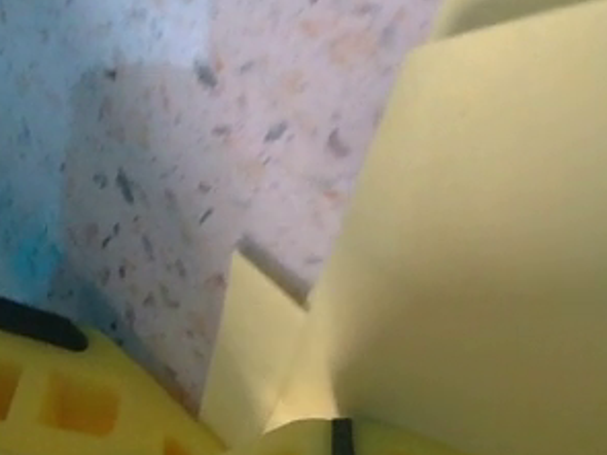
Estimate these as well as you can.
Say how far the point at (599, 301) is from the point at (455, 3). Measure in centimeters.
2.8 cm
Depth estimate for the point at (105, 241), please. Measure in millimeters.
124 mm
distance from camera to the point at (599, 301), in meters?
0.063 m
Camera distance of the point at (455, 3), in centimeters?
7.0 cm
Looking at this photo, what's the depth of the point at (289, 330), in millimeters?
98 mm
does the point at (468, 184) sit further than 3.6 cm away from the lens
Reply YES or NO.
YES
